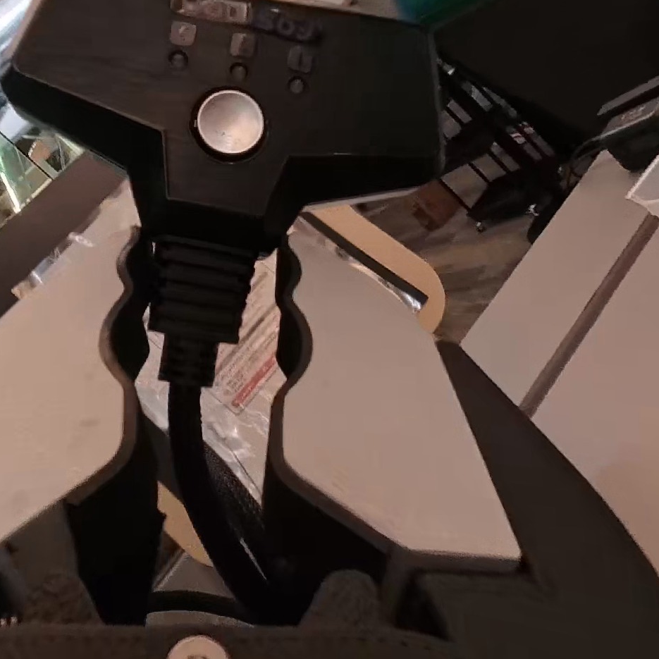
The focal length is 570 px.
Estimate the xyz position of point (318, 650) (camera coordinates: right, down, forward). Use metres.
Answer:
(-0.002, 0.029, 0.055)

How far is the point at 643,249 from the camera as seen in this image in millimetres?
659

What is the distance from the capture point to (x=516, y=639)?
0.210 feet

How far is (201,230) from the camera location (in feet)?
0.385

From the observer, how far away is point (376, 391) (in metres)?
0.089

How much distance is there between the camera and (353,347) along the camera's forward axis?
0.097m

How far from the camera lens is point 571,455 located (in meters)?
0.521

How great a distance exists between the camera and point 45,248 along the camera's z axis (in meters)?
0.547

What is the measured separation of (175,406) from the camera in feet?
0.404

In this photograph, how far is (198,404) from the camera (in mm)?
125
